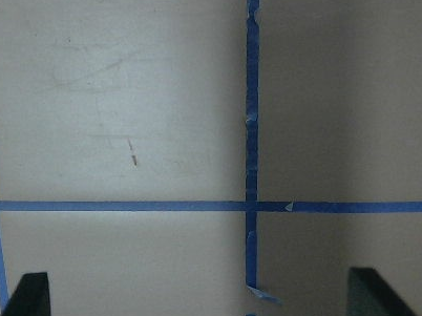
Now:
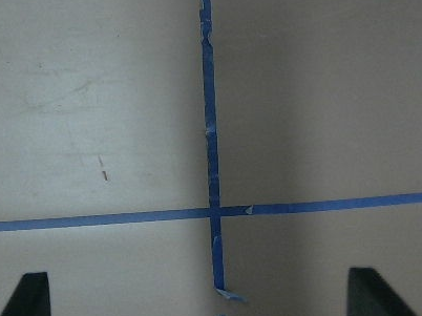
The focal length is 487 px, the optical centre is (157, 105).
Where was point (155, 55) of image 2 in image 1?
[195, 33]
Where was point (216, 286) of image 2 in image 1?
[248, 283]
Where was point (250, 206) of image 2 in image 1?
[290, 202]
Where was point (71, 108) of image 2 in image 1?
[101, 87]
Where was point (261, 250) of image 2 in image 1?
[300, 250]
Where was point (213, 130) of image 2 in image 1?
[254, 118]
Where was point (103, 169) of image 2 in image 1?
[133, 153]
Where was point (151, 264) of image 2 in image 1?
[180, 255]
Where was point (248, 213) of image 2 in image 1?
[287, 210]
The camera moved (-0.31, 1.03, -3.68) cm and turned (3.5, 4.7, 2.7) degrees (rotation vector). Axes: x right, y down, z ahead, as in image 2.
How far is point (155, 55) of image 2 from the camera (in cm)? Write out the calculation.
Match in image 1: (195, 33)
Lens distortion: small
Corrected for the turn = (195, 33) rotated by (-3.5, -4.7, -2.7) degrees = (152, 63)
Parallax in y = 63 − 55 = 8 px, too small to triangulate
Estimated depth ≈ 43.7 cm
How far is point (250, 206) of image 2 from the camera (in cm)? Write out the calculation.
Match in image 1: (290, 202)
Lens distortion: small
Corrected for the turn = (290, 202) rotated by (-3.5, -4.7, -2.7) degrees = (254, 226)
Parallax in y = 226 − 206 = 20 px
Pixels from centre = 226 − 105 = 121 px
Depth = (focal length × move down − pixels from centre × move ahead) / parallax = (487 × 1.03 − 121 × (-3.68)) / 20 = (501.61 − (-445.28)) / 20 = 946.89 / 20 = 47.3 cm
